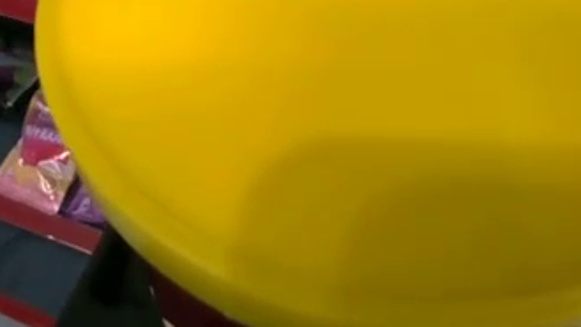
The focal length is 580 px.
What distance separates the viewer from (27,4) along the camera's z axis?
37.5 centimetres

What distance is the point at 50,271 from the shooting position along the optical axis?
3.591ft

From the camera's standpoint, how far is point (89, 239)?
28.89 inches

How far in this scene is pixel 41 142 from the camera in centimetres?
75.9

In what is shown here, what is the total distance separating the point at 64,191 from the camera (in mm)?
737

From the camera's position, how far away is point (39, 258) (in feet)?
3.632
